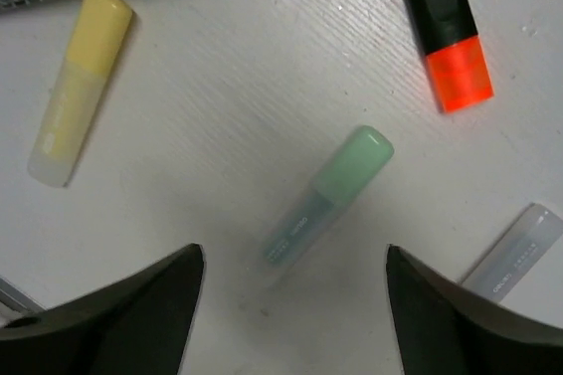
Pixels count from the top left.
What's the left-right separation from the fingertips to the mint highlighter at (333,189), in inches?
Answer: Right by 0.7in.
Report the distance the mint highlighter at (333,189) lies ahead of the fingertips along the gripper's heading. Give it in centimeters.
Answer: 6.5cm.
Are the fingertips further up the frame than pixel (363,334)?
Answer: Yes.
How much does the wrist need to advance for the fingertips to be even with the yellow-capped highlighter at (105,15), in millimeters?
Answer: 123mm.
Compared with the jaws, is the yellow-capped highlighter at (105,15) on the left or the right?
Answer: Left.
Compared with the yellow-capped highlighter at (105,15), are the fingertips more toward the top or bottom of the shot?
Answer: Bottom.
